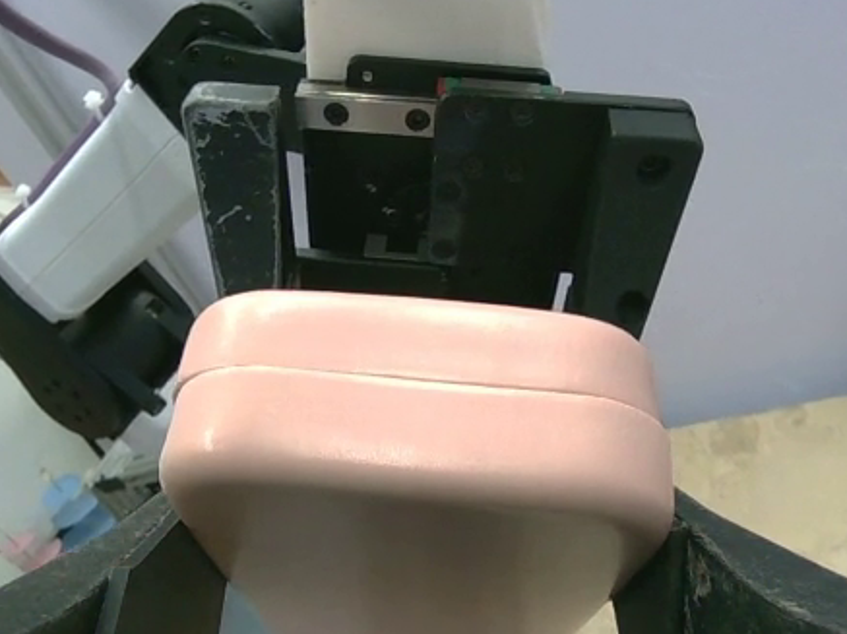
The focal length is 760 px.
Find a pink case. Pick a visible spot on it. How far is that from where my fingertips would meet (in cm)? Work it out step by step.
Where the fingertips would meet: pixel (421, 457), depth ≈ 15.0 cm
Pink case: pixel (425, 481), depth ≈ 9.1 cm
Forward = object depth − fingertip depth = 9.1 − 15.0 = -5.9 cm
Right of the fingertips ≈ 0.1 cm
Down from the fingertips ≈ -0.3 cm
Total distance = √(forward² + right² + down²) = √((-5.9)² + 0.1² + (-0.3)²) = 5.9 cm
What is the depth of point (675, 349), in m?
0.71
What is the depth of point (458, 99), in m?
0.17
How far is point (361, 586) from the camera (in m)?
0.12
